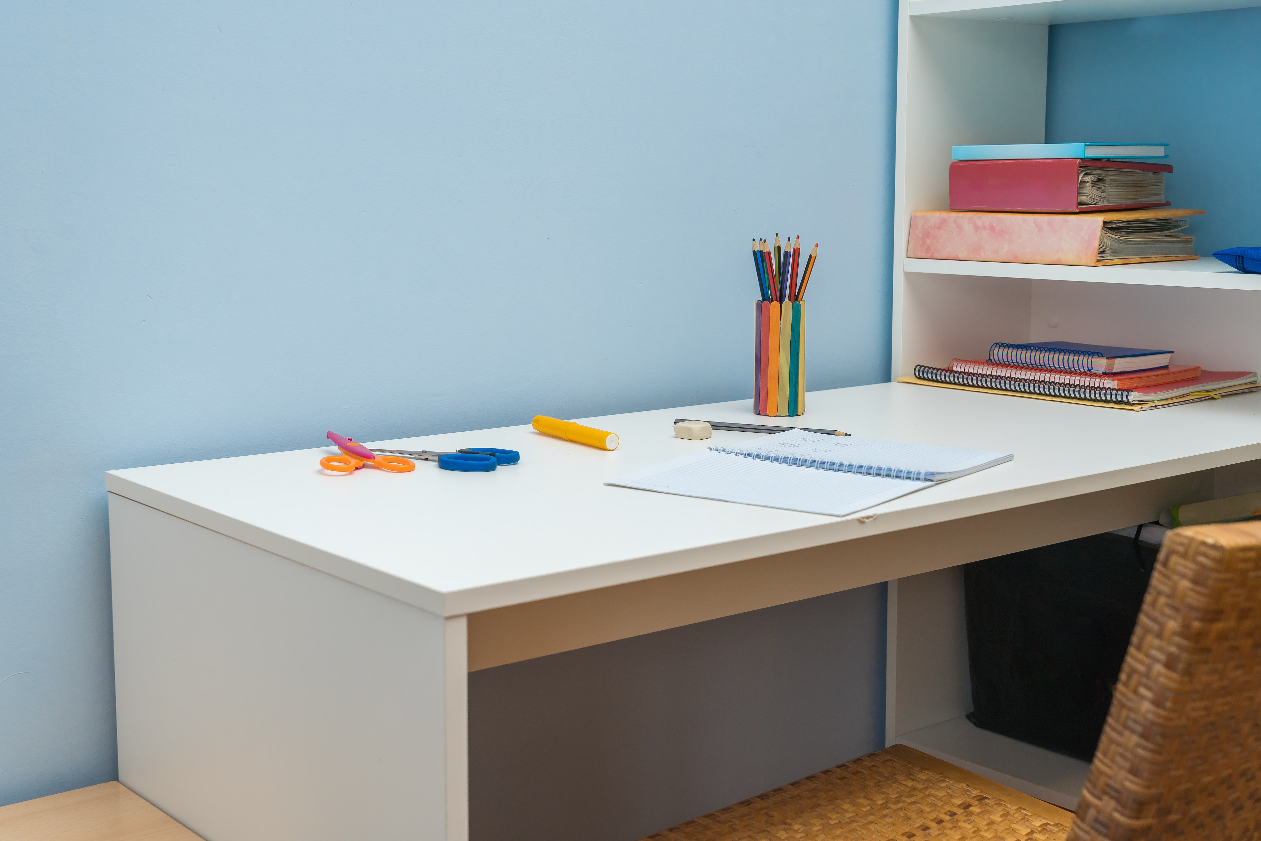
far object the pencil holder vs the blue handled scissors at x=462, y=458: pencil holder
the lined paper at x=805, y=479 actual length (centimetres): 32
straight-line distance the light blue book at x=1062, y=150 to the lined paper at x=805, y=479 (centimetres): 60
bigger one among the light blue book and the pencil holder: light blue book
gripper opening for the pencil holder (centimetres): 5
